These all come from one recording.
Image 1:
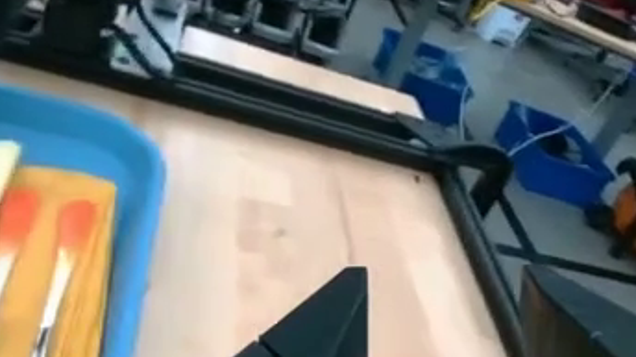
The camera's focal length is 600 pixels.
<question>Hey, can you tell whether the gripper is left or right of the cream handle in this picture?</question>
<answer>Right</answer>
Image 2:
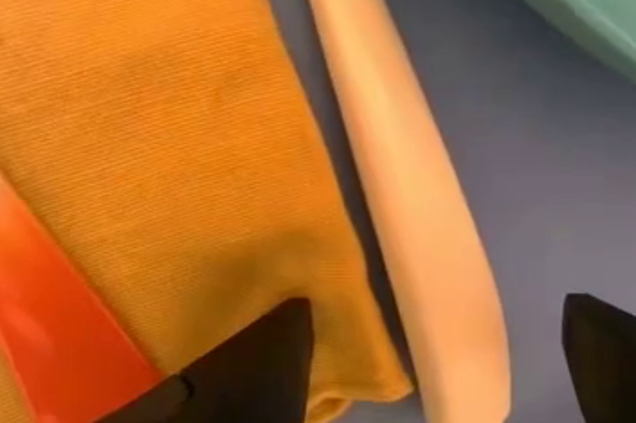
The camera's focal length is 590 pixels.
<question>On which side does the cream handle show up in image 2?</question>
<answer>Right</answer>
